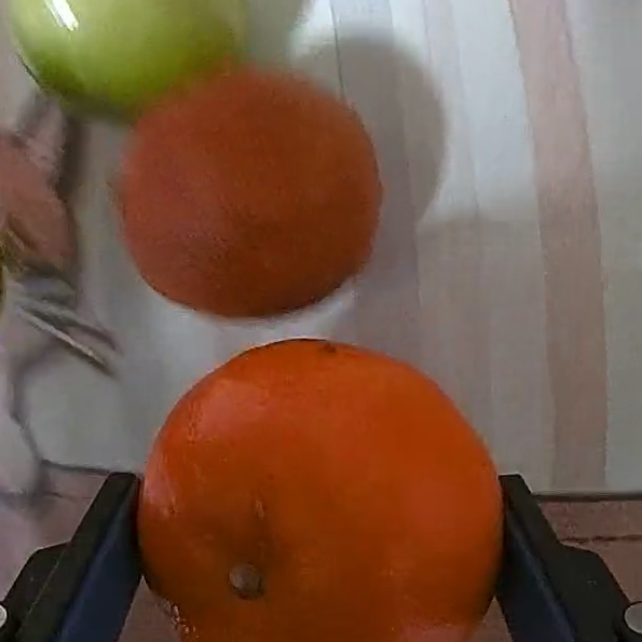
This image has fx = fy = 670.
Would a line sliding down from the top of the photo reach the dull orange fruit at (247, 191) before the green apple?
no

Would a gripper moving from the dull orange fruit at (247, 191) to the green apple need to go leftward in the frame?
yes

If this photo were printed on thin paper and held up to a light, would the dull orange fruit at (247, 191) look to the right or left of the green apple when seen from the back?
left

